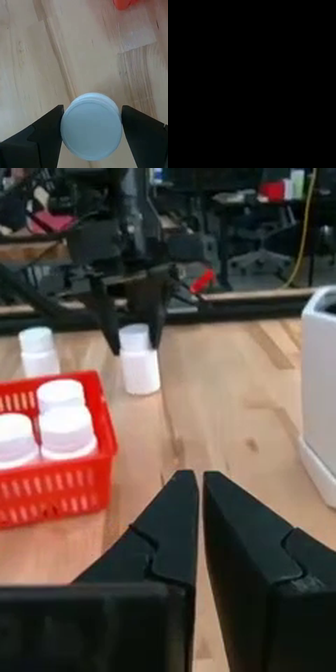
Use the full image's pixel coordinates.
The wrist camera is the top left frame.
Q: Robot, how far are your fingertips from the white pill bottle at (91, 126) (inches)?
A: 1.0 inches.
